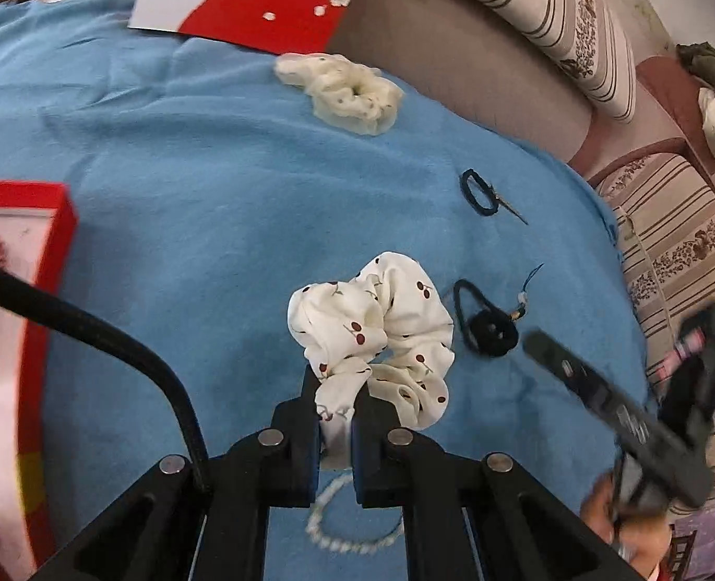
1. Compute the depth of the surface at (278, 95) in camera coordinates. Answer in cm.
23.6 cm
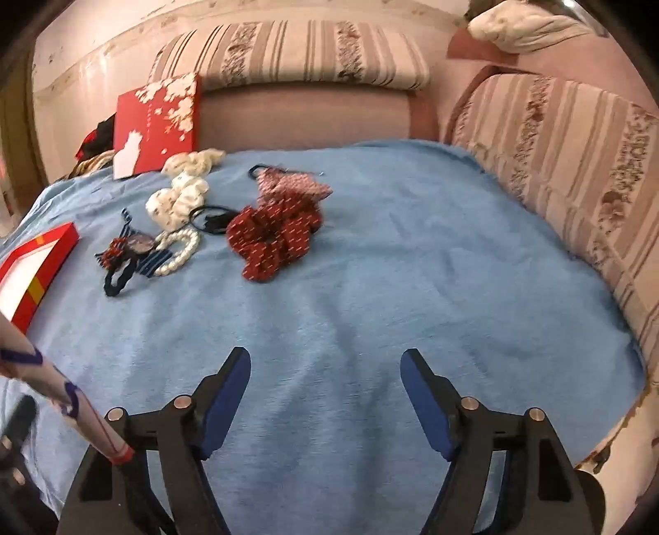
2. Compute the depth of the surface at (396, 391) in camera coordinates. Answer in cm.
14.2 cm
